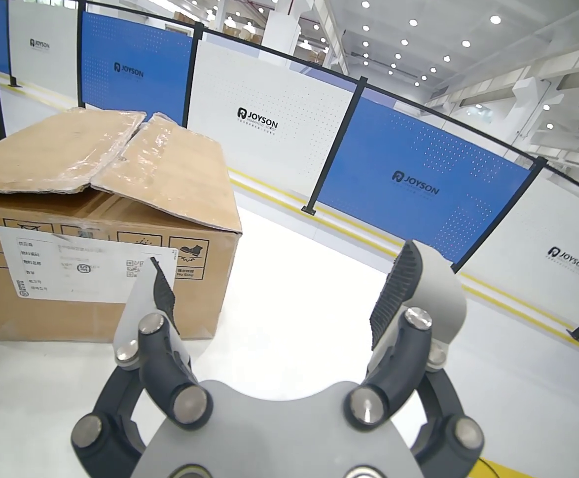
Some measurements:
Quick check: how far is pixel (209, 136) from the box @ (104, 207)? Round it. 2.5 m
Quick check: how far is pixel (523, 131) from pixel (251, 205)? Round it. 7.8 m
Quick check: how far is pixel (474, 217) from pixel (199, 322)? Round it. 2.4 m
